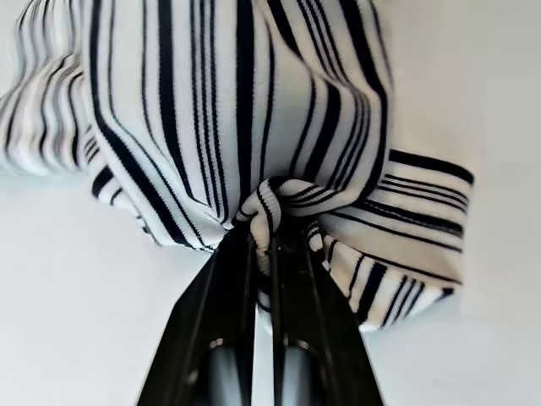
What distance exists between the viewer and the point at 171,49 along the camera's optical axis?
67mm

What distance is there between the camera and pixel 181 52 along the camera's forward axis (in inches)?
2.61

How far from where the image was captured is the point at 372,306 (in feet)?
0.298

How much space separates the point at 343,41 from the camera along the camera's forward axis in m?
0.095

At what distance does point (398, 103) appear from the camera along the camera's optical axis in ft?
0.334

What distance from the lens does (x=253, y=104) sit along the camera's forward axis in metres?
0.071

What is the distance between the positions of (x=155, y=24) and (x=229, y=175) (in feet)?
0.140

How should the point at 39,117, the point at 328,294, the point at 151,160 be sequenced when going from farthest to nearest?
the point at 39,117, the point at 151,160, the point at 328,294

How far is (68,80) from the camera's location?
0.131 m

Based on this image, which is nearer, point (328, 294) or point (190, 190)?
point (328, 294)

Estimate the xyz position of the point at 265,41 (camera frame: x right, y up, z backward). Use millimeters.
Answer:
(-2, 45, -67)

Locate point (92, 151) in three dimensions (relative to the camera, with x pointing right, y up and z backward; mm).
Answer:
(-85, 31, -121)

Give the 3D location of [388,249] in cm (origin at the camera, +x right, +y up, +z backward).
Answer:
(4.2, -1.2, -9.3)

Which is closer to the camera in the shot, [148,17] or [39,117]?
[148,17]

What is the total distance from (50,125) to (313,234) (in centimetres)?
14.4

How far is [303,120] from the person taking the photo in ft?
0.258

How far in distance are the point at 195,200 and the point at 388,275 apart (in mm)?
72

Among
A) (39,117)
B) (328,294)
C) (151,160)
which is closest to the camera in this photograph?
(328,294)

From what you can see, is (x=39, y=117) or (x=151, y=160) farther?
(x=39, y=117)

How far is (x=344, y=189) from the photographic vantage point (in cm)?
9.3

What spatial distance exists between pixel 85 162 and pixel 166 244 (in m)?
0.063

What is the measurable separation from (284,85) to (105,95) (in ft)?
0.172

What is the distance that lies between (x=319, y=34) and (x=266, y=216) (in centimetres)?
6.9
